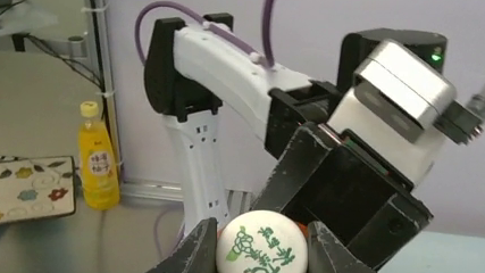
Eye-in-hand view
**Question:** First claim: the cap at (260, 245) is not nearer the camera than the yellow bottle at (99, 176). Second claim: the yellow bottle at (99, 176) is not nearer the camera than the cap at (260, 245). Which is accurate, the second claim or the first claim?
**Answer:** the second claim

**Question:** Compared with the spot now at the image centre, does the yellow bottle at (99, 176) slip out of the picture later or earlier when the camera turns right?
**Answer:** earlier

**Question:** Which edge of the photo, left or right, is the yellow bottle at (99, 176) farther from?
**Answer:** right

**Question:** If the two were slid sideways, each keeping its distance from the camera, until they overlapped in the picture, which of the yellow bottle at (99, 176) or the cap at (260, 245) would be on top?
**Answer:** the cap

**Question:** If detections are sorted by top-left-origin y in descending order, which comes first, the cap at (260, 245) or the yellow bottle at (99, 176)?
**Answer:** the cap

